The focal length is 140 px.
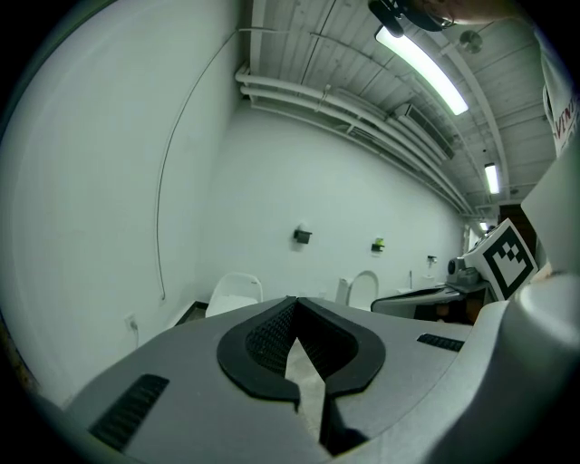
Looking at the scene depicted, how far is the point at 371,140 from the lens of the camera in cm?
164.4

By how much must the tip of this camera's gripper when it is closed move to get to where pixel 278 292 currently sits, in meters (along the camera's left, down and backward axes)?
(0.188, 0.662, -1.391)

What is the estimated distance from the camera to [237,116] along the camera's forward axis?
1.333 metres

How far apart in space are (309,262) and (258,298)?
72.3cm

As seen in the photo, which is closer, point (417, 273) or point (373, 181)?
point (373, 181)

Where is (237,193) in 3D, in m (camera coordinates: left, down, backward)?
(0.603, -0.398, -1.381)

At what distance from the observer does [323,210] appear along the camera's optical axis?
159.6 cm

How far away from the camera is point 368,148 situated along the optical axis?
5.419 feet

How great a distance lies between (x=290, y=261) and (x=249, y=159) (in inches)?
48.64

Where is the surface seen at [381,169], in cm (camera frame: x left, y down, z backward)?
(-134.5, -93.4, -179.7)

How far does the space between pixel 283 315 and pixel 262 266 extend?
57.05 inches

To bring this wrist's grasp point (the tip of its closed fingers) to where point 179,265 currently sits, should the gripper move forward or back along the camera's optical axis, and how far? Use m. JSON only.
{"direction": "forward", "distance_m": 0.837}

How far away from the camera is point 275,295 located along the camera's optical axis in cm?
149.2

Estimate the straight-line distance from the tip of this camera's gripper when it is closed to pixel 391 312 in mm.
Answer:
109

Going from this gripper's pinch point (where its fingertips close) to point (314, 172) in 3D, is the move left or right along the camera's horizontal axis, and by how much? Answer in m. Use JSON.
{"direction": "right", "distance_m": 0.227}

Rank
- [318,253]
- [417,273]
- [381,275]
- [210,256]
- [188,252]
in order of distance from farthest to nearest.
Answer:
1. [417,273]
2. [381,275]
3. [318,253]
4. [210,256]
5. [188,252]

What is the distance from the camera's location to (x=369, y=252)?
1.768m

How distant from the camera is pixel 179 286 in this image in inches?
37.52

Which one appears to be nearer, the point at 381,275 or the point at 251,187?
the point at 251,187

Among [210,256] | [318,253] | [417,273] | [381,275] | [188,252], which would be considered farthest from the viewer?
[417,273]

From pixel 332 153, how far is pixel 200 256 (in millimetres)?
1999

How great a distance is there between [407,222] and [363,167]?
1231mm

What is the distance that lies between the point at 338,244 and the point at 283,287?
33.37 inches

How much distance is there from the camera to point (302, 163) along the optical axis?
1523 millimetres

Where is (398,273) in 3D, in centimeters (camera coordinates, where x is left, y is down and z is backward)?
(-174.9, 72.0, -193.1)

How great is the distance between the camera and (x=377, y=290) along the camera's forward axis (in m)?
1.256

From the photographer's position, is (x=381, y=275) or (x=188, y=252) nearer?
(x=188, y=252)
